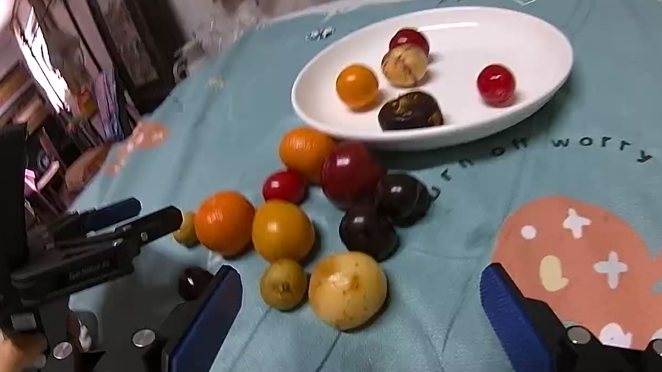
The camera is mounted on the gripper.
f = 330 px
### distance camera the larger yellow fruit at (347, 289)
0.14 m

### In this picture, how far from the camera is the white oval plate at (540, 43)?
0.26 m

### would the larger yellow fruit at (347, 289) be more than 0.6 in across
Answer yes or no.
Yes

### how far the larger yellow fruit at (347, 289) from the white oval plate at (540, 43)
0.27 m

